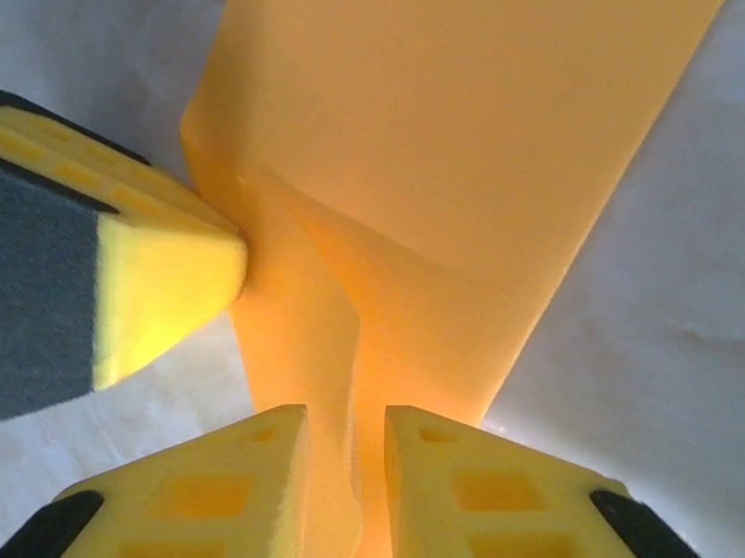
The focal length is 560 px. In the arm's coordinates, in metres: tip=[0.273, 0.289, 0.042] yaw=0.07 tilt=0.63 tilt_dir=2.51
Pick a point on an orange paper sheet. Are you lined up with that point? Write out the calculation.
Orange paper sheet: at (450, 54)
Going straight down, the gripper lands at: (418, 377)
Offset right in the image: about 0.008 m
Offset up in the image: about 0.068 m
Image right, in the arm's axes = (cos(yaw), sin(yaw)) = (cos(0.07), sin(0.07)) = (0.998, 0.070)
Image up, in the arm's axes = (-sin(yaw), cos(yaw)) = (-0.070, 0.998)
Move = offset right * image right + offset up * image up = 0.008 * (0.998, 0.070) + 0.068 * (-0.070, 0.998) = (0.003, 0.068) m
New position = tip + move = (0.273, 0.289) + (0.003, 0.068) = (0.276, 0.357) m
Length of the move = sqrt(0.003^2 + 0.068^2) = 0.068 m
Lined up (within 0.02 m)? 0.068 >= 0.02, so no
